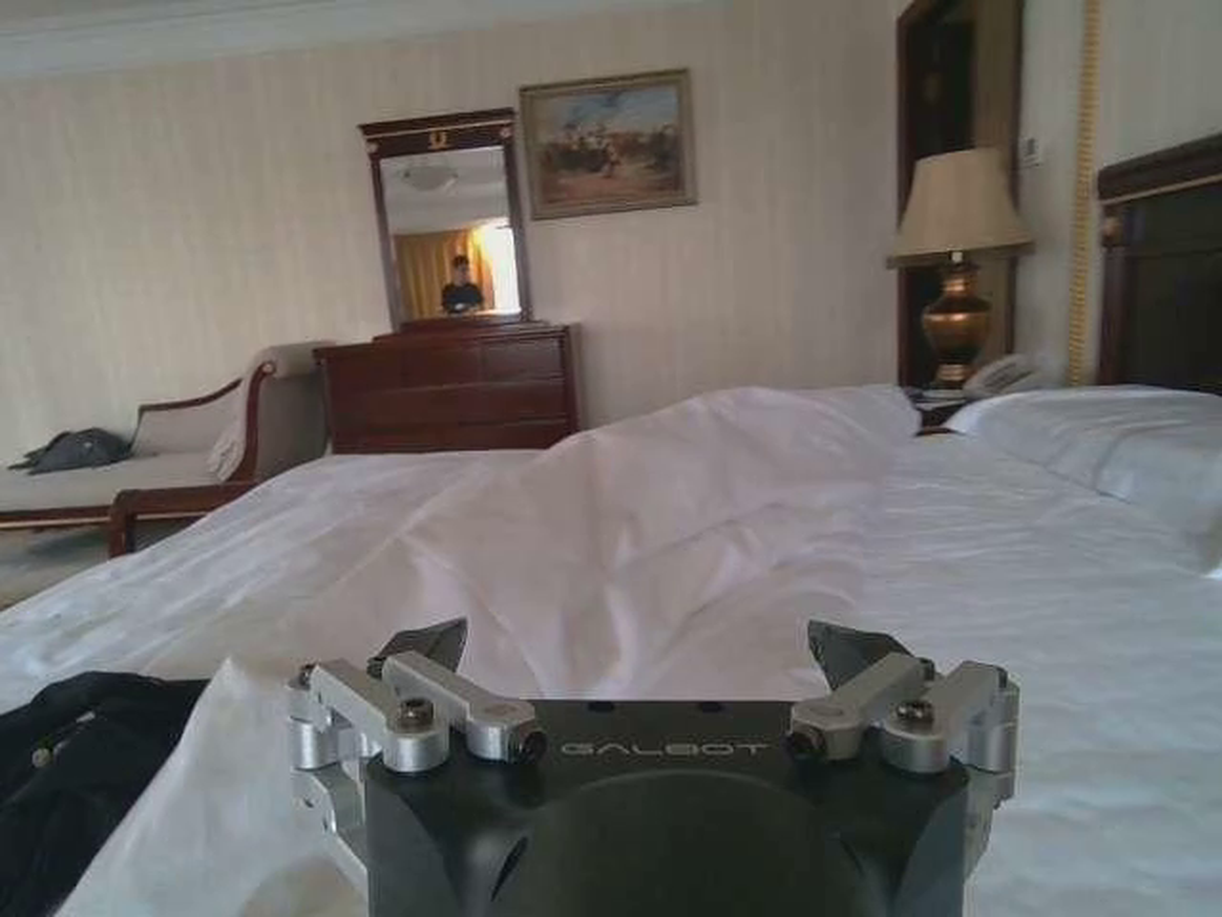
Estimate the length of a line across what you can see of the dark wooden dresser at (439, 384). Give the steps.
Real size ≈ 109.7 cm
Endpoints: (326, 388), (574, 381)
Apparent size = √((574 - 326)² + (388 - 381)²) = 248 px
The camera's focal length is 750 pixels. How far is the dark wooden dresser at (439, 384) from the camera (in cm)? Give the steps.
Distance = focal length × real size / apparent size = 750 × 109.7 / 248 = 331.8 cm
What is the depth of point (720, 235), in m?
3.502
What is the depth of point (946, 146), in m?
3.169
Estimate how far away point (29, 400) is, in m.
3.878
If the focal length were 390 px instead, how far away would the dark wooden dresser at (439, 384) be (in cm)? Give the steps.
Distance = focal length × real size / apparent size = 390 × 109.7 / 248 = 172.5 cm
